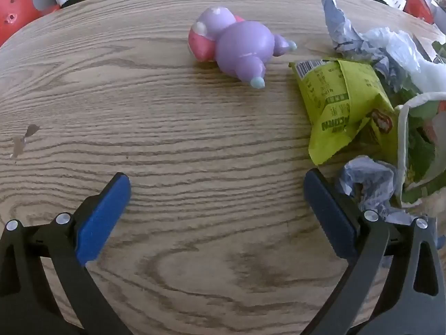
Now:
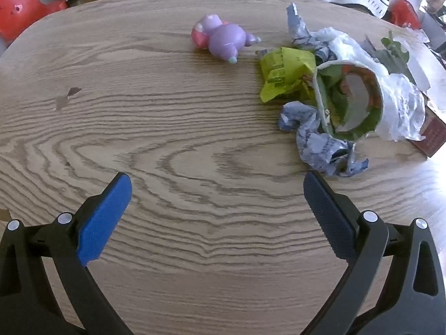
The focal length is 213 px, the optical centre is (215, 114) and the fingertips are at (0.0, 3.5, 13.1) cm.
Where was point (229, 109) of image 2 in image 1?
[253, 171]
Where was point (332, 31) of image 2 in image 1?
[389, 34]
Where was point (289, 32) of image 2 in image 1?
[329, 34]
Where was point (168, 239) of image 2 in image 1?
out of view
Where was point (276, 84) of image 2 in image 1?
[334, 130]
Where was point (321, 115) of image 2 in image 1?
[400, 178]
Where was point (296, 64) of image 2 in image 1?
[366, 93]
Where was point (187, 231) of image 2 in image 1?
out of view
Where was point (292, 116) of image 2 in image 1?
[354, 178]
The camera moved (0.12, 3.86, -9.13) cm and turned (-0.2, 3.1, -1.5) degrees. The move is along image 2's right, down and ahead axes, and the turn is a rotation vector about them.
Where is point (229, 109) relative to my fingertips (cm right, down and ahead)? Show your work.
Match in image 1: (253, 171)
Lens distortion: small
With the camera's turn undone = (253, 171) rotated by (0.2, -3.1, 1.5) degrees = (240, 171)
Parallax in y = 171 − 109 = 62 px
Pixels from centre = 171 − 114 = 57 px
Depth = (focal length × move down − pixels from centre × move ahead) / parallax = (213 × 3.86 − 57 × (-9.13)) / 62 = (822.18 − (-520.41)) / 62 = 1342.59 / 62 = 21.7 cm
Right of the camera = (x − centre x) × depth / focal length = (229 − 215) × 21.7 / 213 = 1.4 cm
Down from the camera = (y − centre y) × depth / focal length = (109 − 114) × 21.7 / 213 = -0.5 cm
Offset = (right, down, depth) − fingertips = (1.4, -0.5, 21.7) − (0.0, 3.5, 13.1) = (1.4, -4.0, 8.6) cm
Would the fingertips close on that exact spot? no
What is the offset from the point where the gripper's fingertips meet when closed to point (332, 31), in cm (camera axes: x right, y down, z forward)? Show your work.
Match in image 1: (389, 34)
Lens distortion: too large to triangulate
Depth ≈ 24.1 cm
Right of the camera ≈ 15.7 cm
Down from the camera ≈ -11.1 cm
Offset = (right, down, depth) − fingertips = (15.7, -11.1, 24.1) − (0.0, 3.5, 13.1) = (15.7, -14.6, 11.0) cm
Would the fingertips close on that exact spot? no
